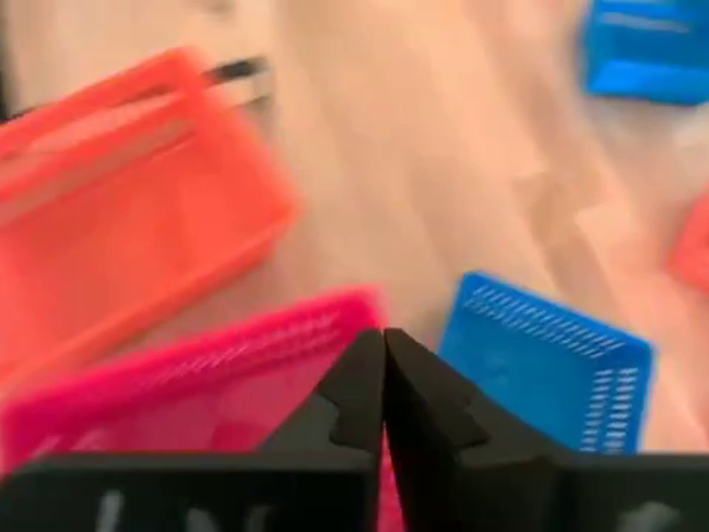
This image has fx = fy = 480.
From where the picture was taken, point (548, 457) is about 0.044 m away.
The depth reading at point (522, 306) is 0.398 m.
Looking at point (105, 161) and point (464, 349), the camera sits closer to point (105, 161).
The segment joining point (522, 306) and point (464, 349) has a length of 0.059 m.
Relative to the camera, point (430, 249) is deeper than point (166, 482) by 0.403 m.
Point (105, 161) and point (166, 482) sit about 0.293 m from each other.
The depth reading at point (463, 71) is 0.496 m.
